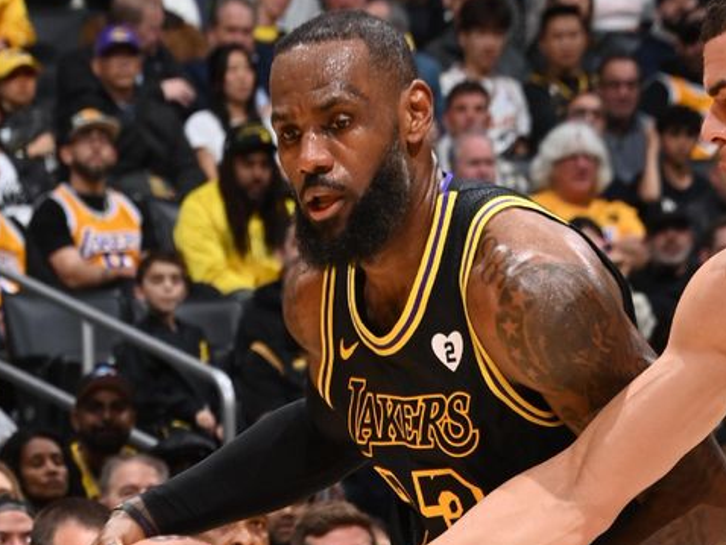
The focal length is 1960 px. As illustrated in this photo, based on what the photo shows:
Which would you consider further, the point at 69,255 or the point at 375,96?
the point at 69,255

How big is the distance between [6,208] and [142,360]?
1431 mm

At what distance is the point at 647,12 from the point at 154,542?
31.9 ft

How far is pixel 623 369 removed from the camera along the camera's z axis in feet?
11.8

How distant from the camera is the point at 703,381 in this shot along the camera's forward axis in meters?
3.49

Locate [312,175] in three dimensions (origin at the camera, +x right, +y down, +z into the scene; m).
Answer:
(-0.10, -0.19, 3.75)

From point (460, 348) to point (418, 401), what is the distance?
0.48 ft

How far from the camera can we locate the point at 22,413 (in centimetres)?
931

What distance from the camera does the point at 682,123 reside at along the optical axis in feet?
37.1

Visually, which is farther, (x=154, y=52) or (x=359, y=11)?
(x=154, y=52)

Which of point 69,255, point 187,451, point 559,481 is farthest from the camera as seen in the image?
point 69,255

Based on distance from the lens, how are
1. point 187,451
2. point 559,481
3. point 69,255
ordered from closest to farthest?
point 559,481, point 187,451, point 69,255

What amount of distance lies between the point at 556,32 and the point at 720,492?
840 cm

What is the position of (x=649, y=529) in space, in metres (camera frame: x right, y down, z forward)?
(0.53, 0.48, 3.65)

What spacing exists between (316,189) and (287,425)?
0.80m

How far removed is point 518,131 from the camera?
11.3m

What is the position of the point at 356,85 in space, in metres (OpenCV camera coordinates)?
(-0.01, -0.36, 3.77)

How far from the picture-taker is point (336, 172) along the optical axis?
3.74m

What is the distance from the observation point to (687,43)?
499 inches

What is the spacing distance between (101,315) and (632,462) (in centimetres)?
560

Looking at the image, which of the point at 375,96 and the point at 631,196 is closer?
the point at 375,96

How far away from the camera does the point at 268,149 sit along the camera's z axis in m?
9.84

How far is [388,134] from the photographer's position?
12.5ft
